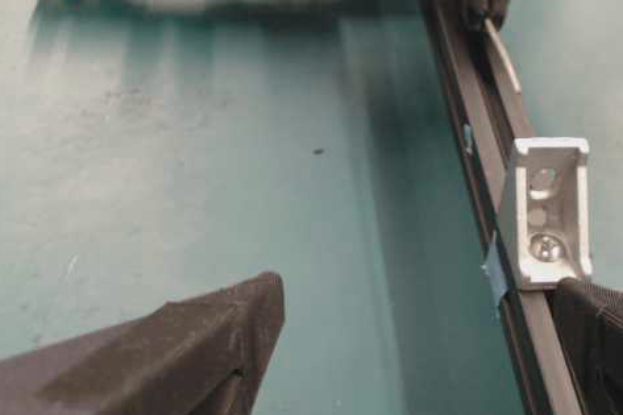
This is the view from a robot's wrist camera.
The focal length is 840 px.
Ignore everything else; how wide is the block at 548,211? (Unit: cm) Roughly 2.4 centimeters
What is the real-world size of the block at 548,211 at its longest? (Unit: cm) Roughly 3.8 centimeters
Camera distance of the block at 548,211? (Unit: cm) Roughly 22.7 centimeters
